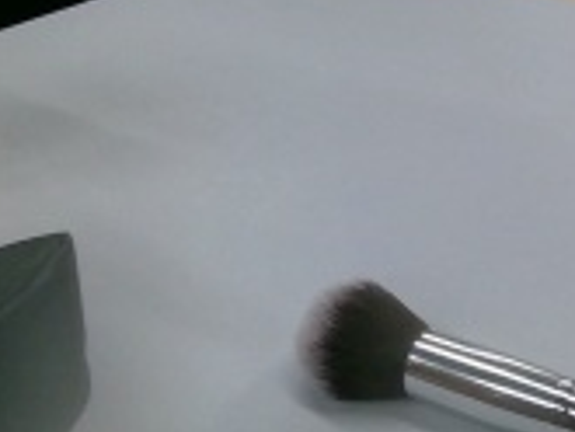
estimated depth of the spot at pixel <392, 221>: 288 millimeters
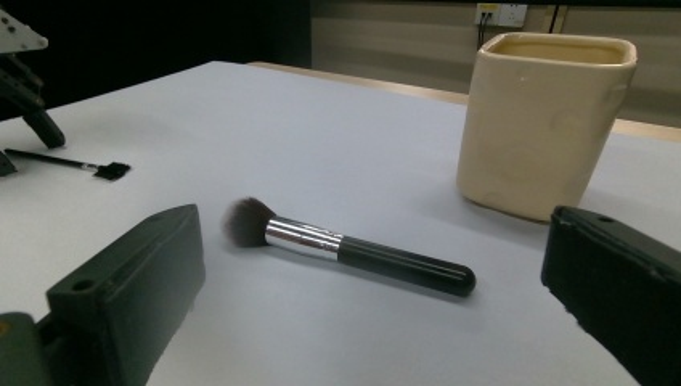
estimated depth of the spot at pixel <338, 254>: 212 millimeters
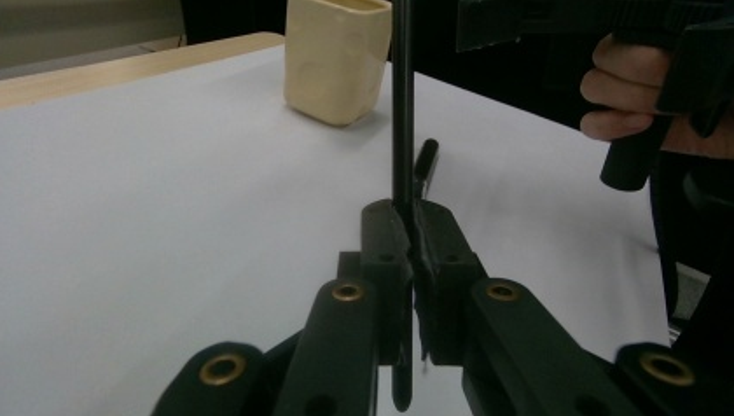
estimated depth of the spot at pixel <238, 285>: 212 millimeters
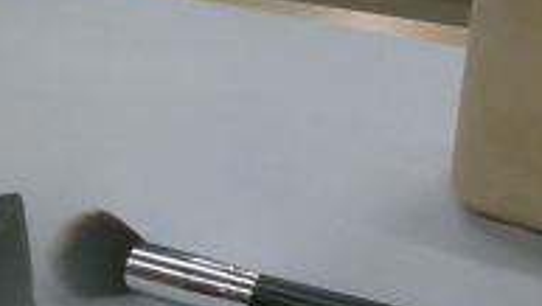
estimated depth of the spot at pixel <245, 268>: 248 millimeters
